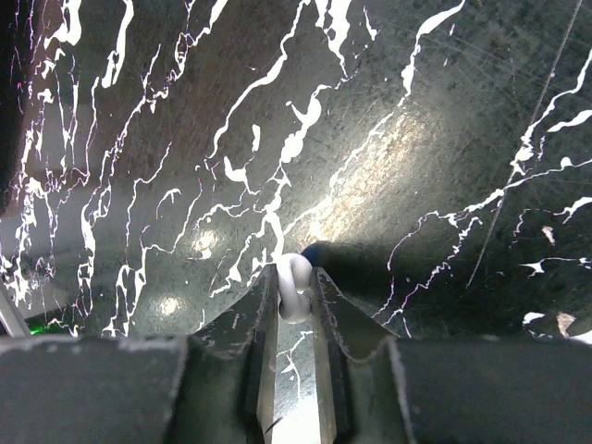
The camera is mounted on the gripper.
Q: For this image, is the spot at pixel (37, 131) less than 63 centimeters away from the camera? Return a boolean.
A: True
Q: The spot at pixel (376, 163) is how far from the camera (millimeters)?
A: 131 millimeters
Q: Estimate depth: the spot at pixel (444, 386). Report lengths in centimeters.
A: 3.1 centimeters
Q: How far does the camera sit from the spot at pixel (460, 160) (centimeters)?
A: 11.6 centimeters
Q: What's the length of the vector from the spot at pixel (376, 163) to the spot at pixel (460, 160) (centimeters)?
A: 2.9 centimeters
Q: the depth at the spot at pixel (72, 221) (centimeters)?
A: 26.5 centimeters
